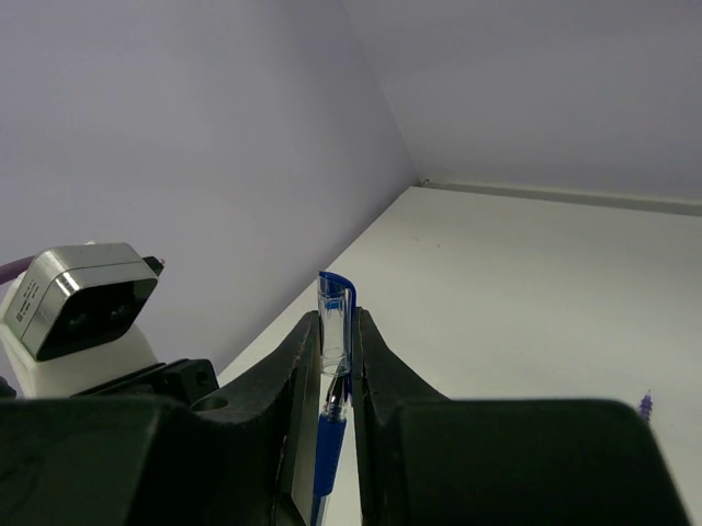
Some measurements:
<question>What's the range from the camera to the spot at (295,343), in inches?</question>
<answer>4.4 inches.</answer>
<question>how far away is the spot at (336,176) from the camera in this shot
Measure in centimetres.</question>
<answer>Its depth is about 77.4 centimetres.</answer>
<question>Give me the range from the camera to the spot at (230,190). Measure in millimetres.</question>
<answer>The camera is 667 millimetres from the spot at (230,190).</answer>
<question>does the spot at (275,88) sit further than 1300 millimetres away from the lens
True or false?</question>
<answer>false</answer>
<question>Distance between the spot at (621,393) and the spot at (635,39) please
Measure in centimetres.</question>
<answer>Close to 38.2 centimetres.</answer>
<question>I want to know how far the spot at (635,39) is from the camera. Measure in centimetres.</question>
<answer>Looks like 47.4 centimetres.</answer>
